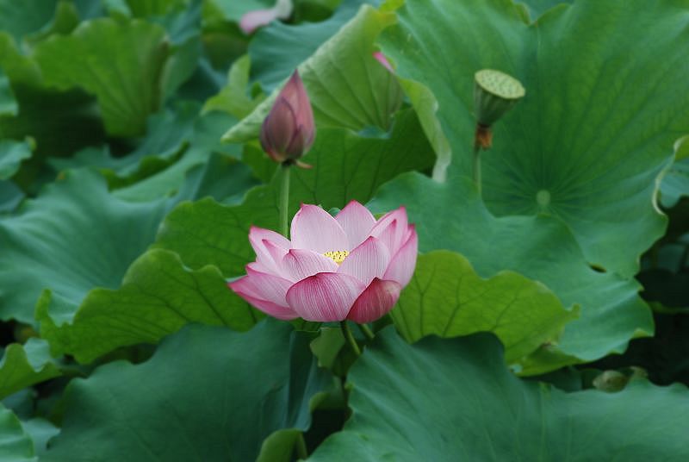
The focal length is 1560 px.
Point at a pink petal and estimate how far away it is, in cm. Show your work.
Position in the image: (325, 296)
Edges: (288, 302), (365, 287)
Apparent size = sqrt((365 - 288)**2 + (302 - 287)**2) = 78 px
Actual size ~ 8.2 cm
Depth = focal length * actual size / apparent size = 1560 * 8.2 / 78 = 164.0 cm
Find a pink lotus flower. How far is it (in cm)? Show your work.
Position in the image: (332, 265)
Edges: (230, 284), (416, 249)
Apparent size = sqrt((416 - 230)**2 + (284 - 249)**2) = 189 px
Actual size ~ 19.8 cm
Depth = focal length * actual size / apparent size = 1560 * 19.8 / 189 = 163.4 cm
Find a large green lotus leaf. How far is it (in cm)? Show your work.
Position in the image: (528, 259)
Edges: (396, 178), (649, 334)
Apparent size = sqrt((649 - 396)**2 + (334 - 178)**2) = 297 px
Actual size ~ 36.5 cm
Depth = focal length * actual size / apparent size = 1560 * 36.5 / 297 = 191.7 cm
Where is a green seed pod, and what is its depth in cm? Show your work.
Position in the image: (494, 95)
Edges: (479, 124), (505, 74)
Apparent size = sqrt((505 - 479)**2 + (124 - 74)**2) = 56 px
Actual size ~ 7.0 cm
Depth = focal length * actual size / apparent size = 1560 * 7.0 / 56 = 195.0 cm
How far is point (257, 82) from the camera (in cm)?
251.8
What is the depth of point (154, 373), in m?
1.82
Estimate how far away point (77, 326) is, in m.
1.94
